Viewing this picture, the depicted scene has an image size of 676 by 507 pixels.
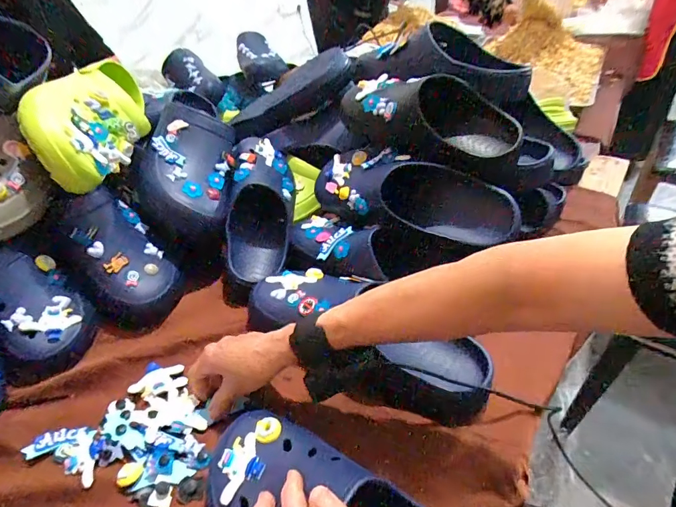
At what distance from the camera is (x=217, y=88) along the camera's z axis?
40.04 inches

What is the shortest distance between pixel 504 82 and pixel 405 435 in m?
0.467

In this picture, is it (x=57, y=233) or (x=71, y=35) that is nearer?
(x=57, y=233)

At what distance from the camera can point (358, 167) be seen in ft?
2.002

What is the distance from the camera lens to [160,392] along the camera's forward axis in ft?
1.542

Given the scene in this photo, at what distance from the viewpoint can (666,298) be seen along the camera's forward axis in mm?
222

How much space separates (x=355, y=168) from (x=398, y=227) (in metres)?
0.130

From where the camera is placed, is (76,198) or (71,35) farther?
(71,35)

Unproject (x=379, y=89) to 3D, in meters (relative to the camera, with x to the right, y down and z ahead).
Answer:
(0.060, -0.238, 0.592)

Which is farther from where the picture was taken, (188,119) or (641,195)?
(641,195)

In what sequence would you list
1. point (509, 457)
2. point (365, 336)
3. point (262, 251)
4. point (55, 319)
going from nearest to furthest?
point (365, 336) → point (509, 457) → point (55, 319) → point (262, 251)

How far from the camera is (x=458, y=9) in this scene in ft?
5.035

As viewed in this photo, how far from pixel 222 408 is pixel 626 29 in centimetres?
243.8

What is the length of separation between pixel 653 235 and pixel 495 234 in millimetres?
304

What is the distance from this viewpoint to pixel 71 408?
0.461 metres

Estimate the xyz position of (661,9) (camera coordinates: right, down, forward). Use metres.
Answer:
(1.307, -0.988, 1.650)

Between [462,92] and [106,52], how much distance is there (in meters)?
1.091

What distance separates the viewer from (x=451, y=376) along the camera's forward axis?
1.513ft

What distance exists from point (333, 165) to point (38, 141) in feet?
1.216

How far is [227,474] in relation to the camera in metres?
0.353

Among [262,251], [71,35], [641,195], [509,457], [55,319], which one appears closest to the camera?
[509,457]

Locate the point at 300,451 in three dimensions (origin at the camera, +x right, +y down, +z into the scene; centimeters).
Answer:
(-3.4, 17.6, 36.4)

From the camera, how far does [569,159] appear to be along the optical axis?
63.1 cm
